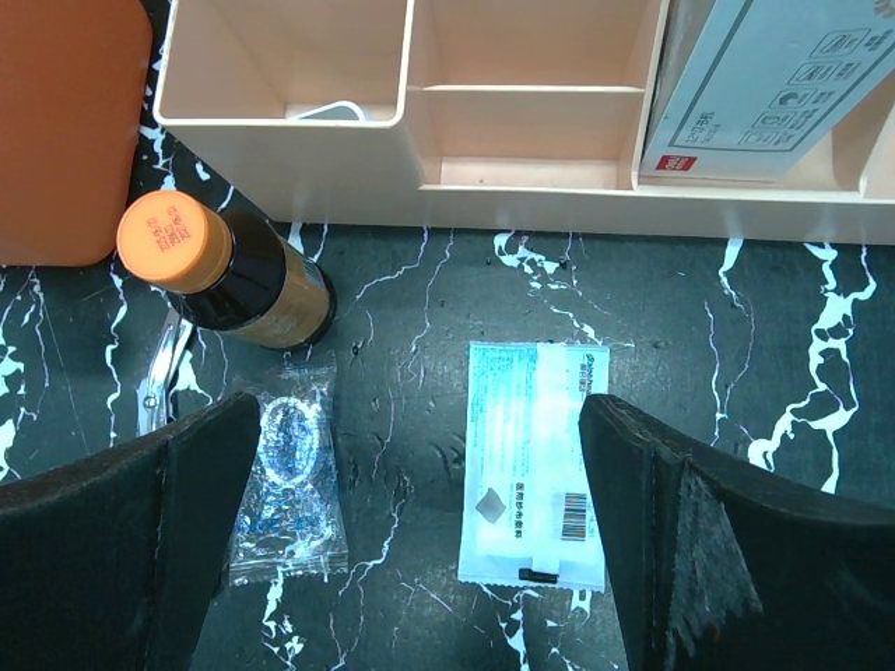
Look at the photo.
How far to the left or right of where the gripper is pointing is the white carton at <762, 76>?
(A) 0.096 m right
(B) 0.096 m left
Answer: (A) 0.096 m right
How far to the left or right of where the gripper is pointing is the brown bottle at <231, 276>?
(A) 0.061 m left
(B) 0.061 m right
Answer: (A) 0.061 m left
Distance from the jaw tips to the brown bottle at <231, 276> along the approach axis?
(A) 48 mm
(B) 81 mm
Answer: (A) 48 mm
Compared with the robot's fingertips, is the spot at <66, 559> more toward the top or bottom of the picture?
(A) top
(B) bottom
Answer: (B) bottom
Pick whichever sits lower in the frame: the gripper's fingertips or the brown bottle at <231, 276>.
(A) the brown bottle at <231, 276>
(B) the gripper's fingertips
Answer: (B) the gripper's fingertips
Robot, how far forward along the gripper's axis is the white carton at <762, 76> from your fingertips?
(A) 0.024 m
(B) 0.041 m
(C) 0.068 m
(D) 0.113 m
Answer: (C) 0.068 m
